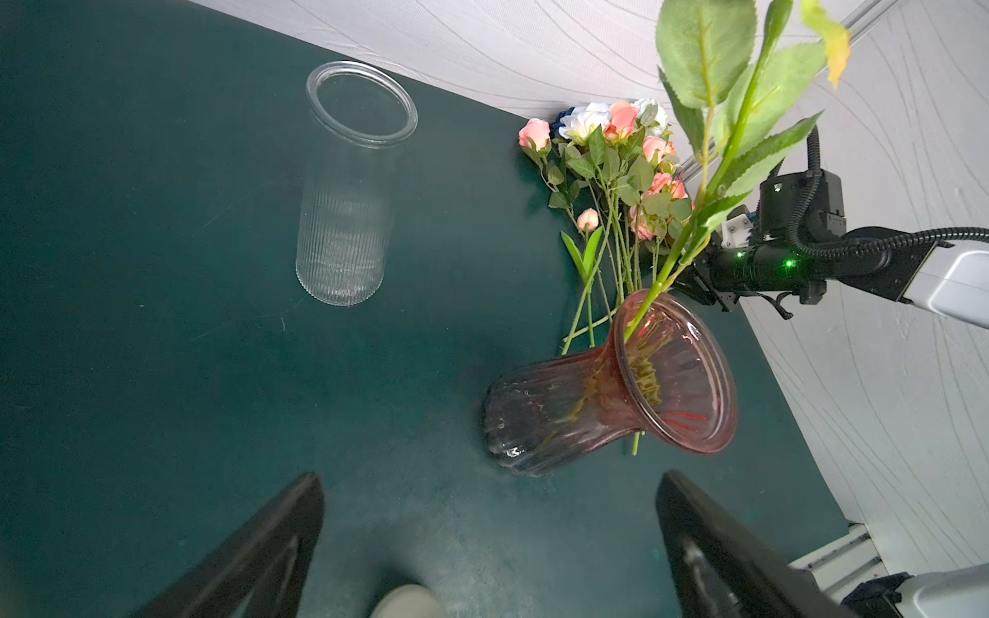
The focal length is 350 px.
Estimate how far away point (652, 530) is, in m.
0.40
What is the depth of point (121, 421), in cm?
25.3
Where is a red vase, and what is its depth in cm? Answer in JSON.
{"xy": [657, 384], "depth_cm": 24.7}
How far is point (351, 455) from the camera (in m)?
0.31
